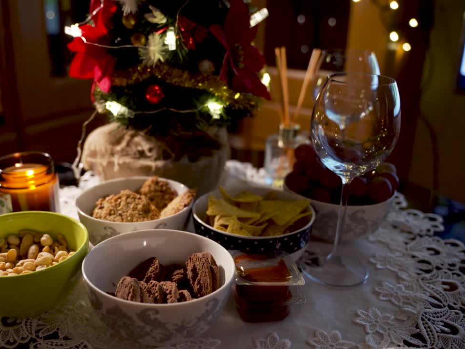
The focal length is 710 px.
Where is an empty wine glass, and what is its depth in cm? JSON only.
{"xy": [351, 149], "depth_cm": 74.9}
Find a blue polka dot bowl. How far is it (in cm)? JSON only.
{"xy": [253, 243], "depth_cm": 74.8}
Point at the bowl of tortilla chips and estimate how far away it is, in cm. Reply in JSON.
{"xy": [255, 220], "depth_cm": 78.5}
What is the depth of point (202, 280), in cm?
68.1
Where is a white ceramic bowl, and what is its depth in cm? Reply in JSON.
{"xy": [154, 315], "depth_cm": 63.8}
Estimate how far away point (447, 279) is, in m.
0.781
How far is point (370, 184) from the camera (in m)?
0.829
